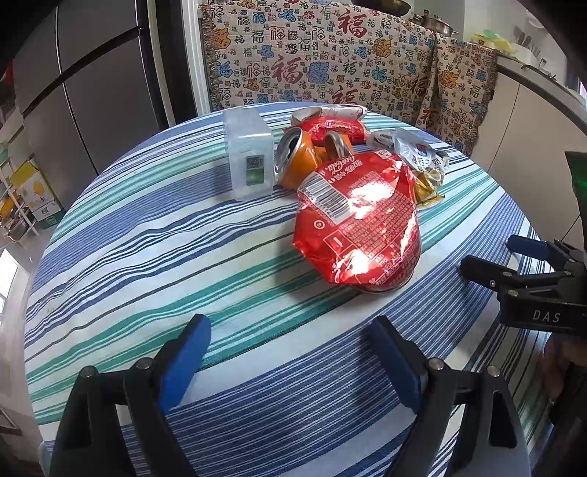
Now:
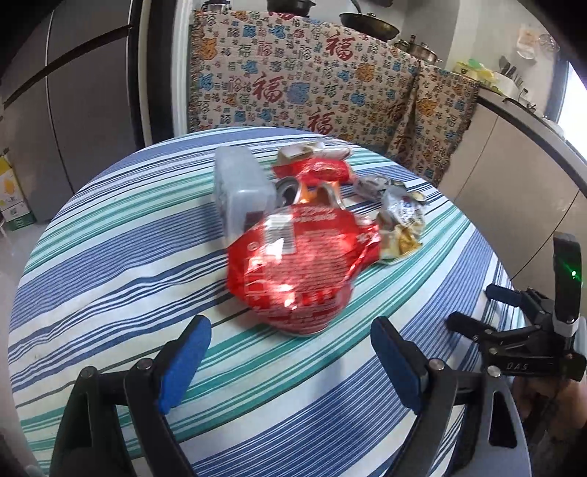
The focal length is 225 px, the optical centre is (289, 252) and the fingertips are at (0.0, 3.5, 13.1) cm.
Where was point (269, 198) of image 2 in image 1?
[269, 142]
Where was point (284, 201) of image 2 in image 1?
[289, 151]
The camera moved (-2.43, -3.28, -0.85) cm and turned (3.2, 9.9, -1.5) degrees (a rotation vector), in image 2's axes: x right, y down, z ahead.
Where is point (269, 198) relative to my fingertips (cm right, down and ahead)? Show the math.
In image 1: (269, 142)
Lens distortion: too large to triangulate
Depth ~ 15.5 cm
Right of the camera = (x - centre x) * depth / focal length = (269 - 289) * 15.5 / 225 = -1.4 cm
Down from the camera = (y - centre y) * depth / focal length = (198 - 252) * 15.5 / 225 = -3.7 cm
Offset = (right, down, depth) - fingertips = (-1.4, -3.7, 15.5) - (0.0, 3.5, 13.1) = (-1.4, -7.2, 2.4) cm
Between the fingers? no
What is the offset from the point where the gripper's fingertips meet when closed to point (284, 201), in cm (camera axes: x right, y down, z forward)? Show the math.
In image 1: (289, 151)
Lens distortion: too large to triangulate
Depth ~ 18.7 cm
Right of the camera = (x - centre x) * depth / focal length = (284 - 289) * 18.7 / 225 = -0.4 cm
Down from the camera = (y - centre y) * depth / focal length = (201 - 252) * 18.7 / 225 = -4.2 cm
Offset = (right, down, depth) - fingertips = (-0.4, -4.2, 18.7) - (0.0, 3.5, 13.1) = (-0.4, -7.7, 5.6) cm
Between the fingers? no
